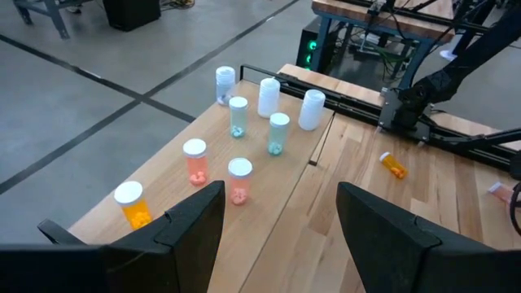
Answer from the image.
The range from the camera to the white cap at column 129, row 190 is 26.0 centimeters.
The range from the camera to the pink bottle at column 239, row 166 is 29.6 centimeters.
The range from the camera to the white-capped orange pill bottle at column 194, row 146 is 31.1 centimeters.
The left-right offset of the white-capped orange pill bottle at column 194, row 146 with respect to the end effector is 9.1 centimeters left.
